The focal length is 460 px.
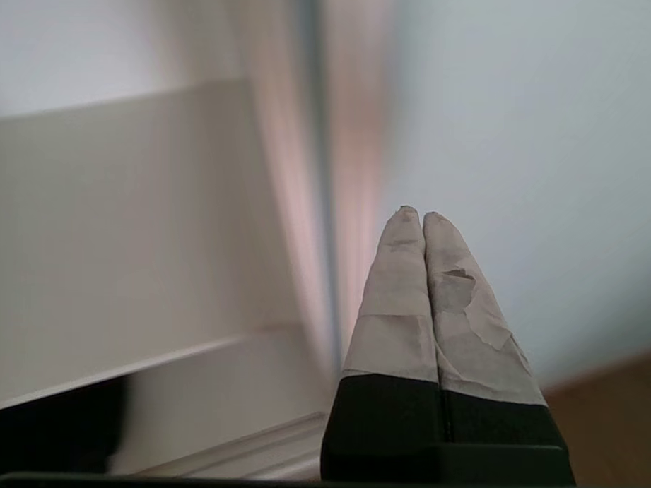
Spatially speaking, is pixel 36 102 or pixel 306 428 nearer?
pixel 36 102

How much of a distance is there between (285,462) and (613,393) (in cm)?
82.4

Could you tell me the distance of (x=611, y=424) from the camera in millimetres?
1009

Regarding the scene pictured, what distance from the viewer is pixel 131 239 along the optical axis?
67.0 centimetres

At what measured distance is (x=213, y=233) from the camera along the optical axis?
67.1cm

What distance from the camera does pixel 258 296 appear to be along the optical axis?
606 millimetres

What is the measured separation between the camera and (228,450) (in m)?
0.951

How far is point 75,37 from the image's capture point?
689mm

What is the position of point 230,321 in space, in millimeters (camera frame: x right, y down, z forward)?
(-117, 98, 585)

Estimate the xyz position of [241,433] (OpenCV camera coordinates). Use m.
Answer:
(-0.172, 0.397, 0.966)

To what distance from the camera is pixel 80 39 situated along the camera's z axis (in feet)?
2.274

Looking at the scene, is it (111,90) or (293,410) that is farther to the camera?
(293,410)

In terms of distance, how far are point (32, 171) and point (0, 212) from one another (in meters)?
0.083

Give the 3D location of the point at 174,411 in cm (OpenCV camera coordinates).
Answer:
(-31.6, 35.8, 100.1)

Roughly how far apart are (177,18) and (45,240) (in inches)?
14.61

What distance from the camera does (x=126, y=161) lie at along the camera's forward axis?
76.5 centimetres

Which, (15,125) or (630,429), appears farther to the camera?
(630,429)

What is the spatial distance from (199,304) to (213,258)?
0.071m

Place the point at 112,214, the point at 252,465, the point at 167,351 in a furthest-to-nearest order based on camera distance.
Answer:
the point at 252,465 > the point at 112,214 > the point at 167,351

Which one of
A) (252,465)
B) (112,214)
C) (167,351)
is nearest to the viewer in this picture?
(167,351)

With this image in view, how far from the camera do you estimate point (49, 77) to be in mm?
729

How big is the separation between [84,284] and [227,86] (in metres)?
0.395

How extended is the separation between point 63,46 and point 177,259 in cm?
35.6
